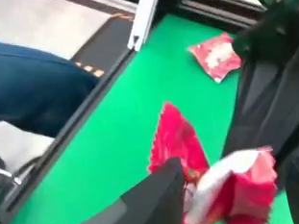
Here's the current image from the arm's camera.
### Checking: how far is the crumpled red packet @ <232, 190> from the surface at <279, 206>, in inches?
10.7 inches

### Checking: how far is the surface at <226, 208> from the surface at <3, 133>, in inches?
53.1 inches

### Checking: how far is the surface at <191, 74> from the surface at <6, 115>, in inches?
14.1 inches

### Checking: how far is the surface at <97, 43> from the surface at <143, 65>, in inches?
35.5 inches

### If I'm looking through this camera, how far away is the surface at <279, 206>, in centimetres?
33.0 centimetres

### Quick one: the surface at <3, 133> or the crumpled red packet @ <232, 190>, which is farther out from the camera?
the surface at <3, 133>

